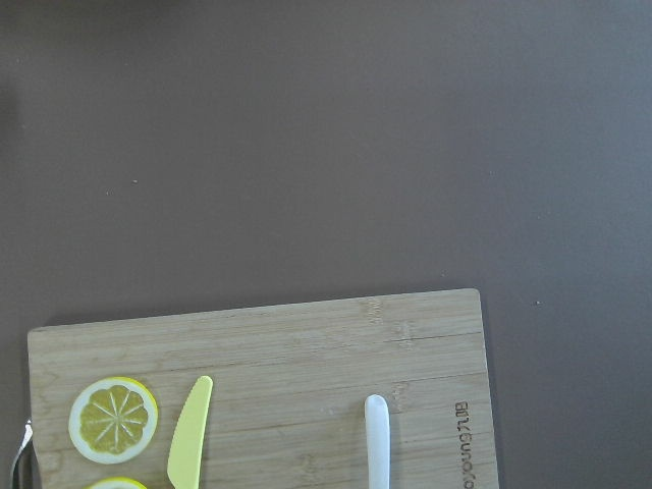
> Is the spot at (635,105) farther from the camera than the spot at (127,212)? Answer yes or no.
Yes.
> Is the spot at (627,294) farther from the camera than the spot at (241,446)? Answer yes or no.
Yes.
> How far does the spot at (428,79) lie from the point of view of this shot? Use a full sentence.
The spot at (428,79) lies at roughly 39.2 cm from the camera.
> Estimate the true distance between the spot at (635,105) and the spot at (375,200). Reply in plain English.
Straight-line distance, the spot at (635,105) to the spot at (375,200): 24.8 cm.
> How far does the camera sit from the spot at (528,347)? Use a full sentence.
The depth of the spot at (528,347) is 38.3 cm.
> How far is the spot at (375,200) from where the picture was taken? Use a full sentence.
The distance between the lens and the spot at (375,200) is 37.9 cm.
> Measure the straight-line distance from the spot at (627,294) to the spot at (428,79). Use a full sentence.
Going straight from the spot at (627,294) to the spot at (428,79) covers 24.5 cm.
